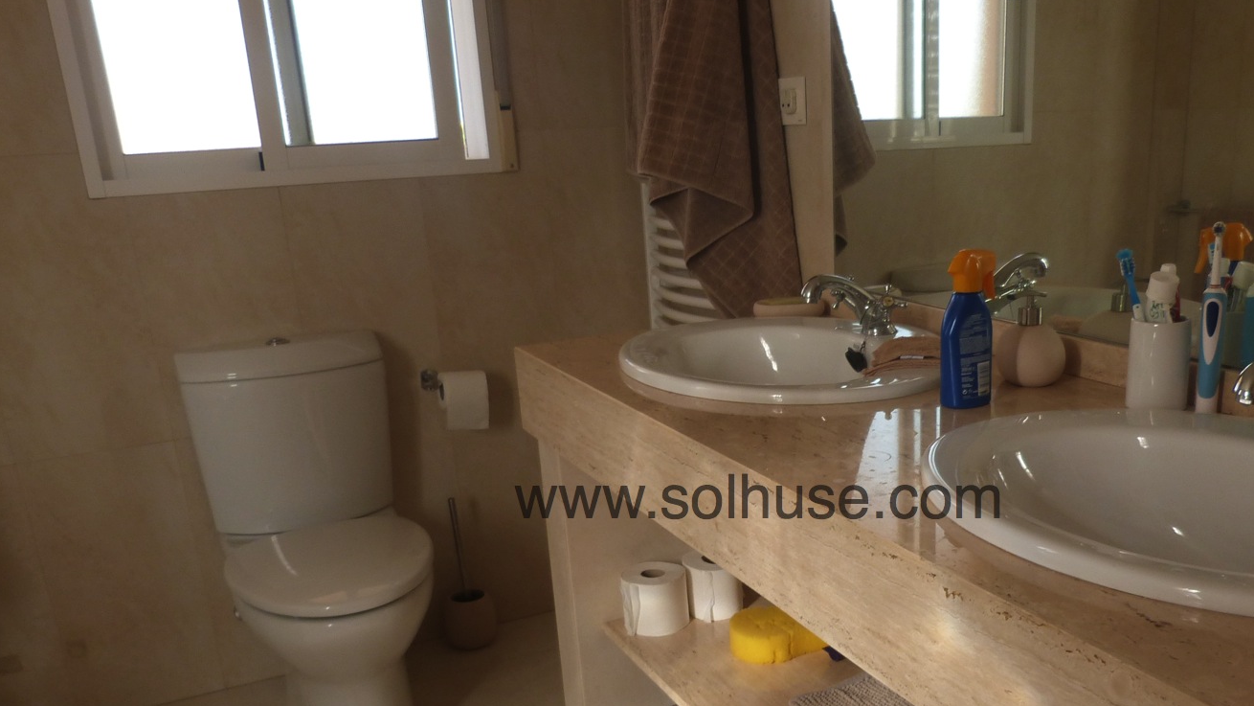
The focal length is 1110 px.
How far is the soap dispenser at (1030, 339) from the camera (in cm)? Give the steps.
Edges: (1032, 293), (1032, 387)
True size parallel to the image plane ≈ 12.8 cm
Size in pixels = 387 - 293 = 94 px
Depth = focal length · true size / size in pixels = 1110 · 12.8 / 94 = 151.1 cm
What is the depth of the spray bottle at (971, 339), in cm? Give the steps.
Edges: (969, 248), (964, 408)
True size parallel to the image plane ≈ 20.8 cm
Size in pixels = √((969 - 964)² + (408 - 248)²) = 160 px
Depth = focal length · true size / size in pixels = 1110 · 20.8 / 160 = 144.3 cm
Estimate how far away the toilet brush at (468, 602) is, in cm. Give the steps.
Edges: (454, 499), (454, 647)
True size parallel to the image plane ≈ 36.0 cm
Size in pixels = 647 - 499 = 148 px
Depth = focal length · true size / size in pixels = 1110 · 36.0 / 148 = 270.0 cm
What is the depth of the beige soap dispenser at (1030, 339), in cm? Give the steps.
Edges: (1032, 294), (1032, 387)
True size parallel to the image plane ≈ 12.7 cm
Size in pixels = 387 - 294 = 93 px
Depth = focal length · true size / size in pixels = 1110 · 12.7 / 93 = 151.6 cm
